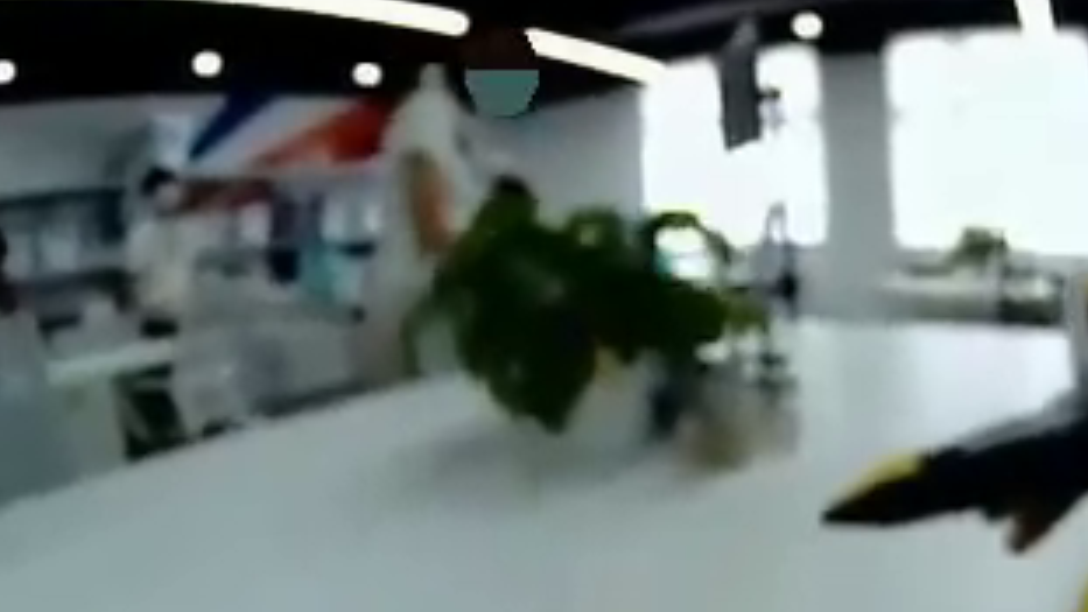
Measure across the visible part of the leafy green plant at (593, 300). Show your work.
Actual span ≈ 26.5 cm
Edges: (514, 416), (653, 214)
Span in the image = √((653 - 514)² + (416 - 214)²) = 245 px
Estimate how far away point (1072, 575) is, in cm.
47.5
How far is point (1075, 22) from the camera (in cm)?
393.7
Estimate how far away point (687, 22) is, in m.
4.757
